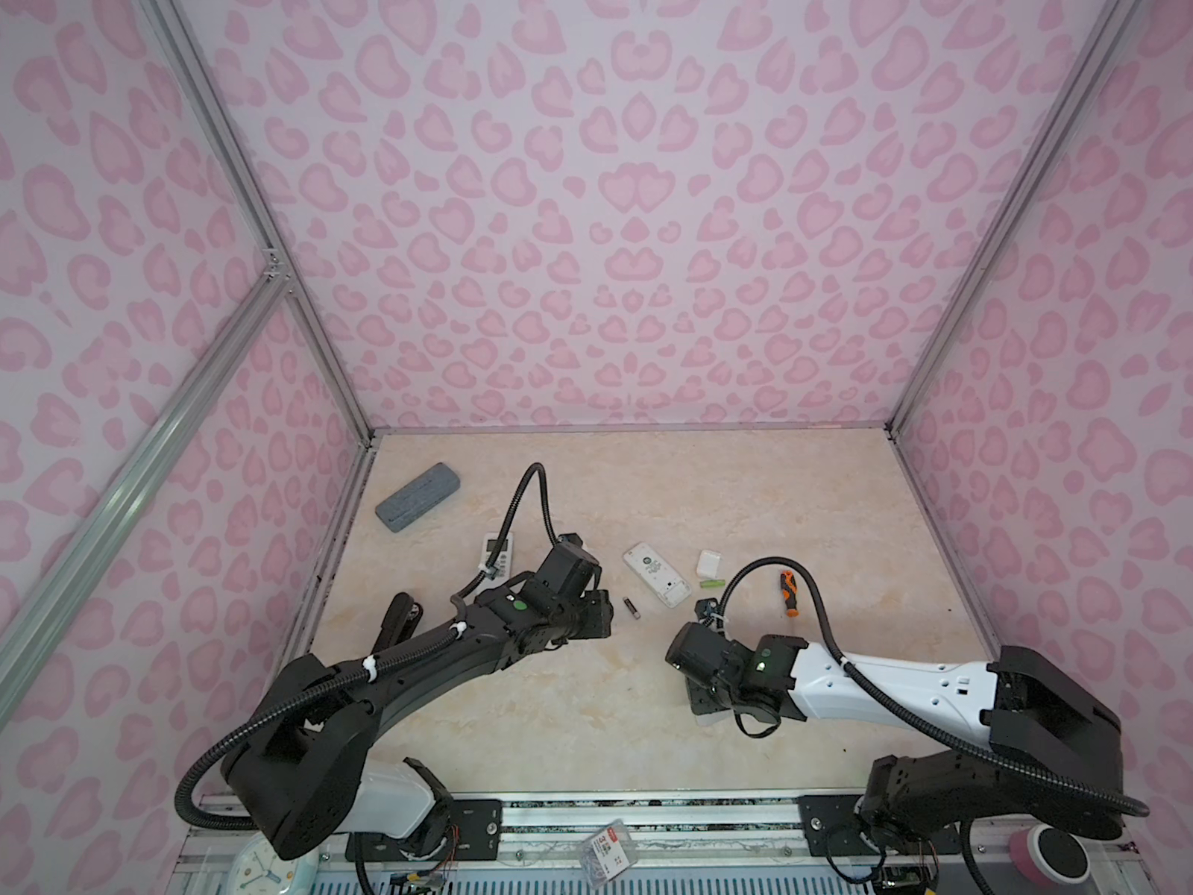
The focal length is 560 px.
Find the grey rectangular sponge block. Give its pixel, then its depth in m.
(417, 497), 1.074 m
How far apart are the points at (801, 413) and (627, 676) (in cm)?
71.7
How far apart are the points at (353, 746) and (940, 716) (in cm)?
47.3
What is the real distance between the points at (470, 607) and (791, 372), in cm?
86.3
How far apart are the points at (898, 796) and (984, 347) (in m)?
0.790
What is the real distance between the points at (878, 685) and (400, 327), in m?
0.969
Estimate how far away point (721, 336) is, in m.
1.096
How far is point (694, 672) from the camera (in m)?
0.659
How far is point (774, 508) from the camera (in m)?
1.102
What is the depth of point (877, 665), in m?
0.529
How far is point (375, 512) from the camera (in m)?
1.069
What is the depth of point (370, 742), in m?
0.433
